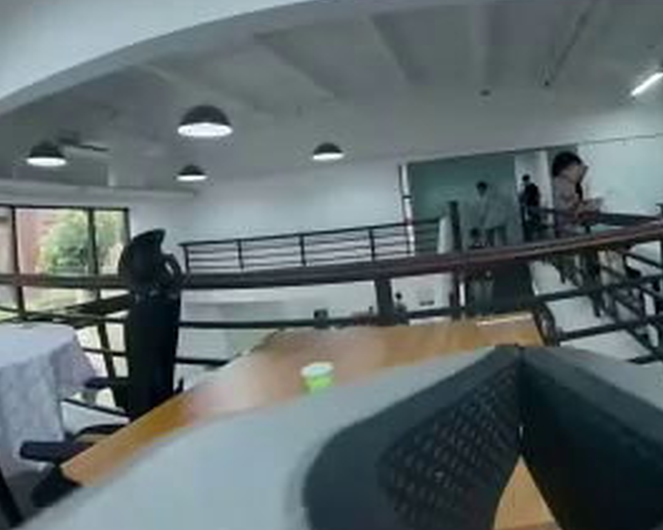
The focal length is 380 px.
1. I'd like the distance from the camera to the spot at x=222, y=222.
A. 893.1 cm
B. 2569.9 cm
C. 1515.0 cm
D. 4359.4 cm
A. 893.1 cm
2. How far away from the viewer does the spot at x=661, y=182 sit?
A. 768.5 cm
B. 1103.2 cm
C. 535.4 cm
C. 535.4 cm
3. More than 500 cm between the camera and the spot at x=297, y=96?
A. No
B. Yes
B. Yes
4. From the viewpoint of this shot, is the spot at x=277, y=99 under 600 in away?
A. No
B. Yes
B. Yes
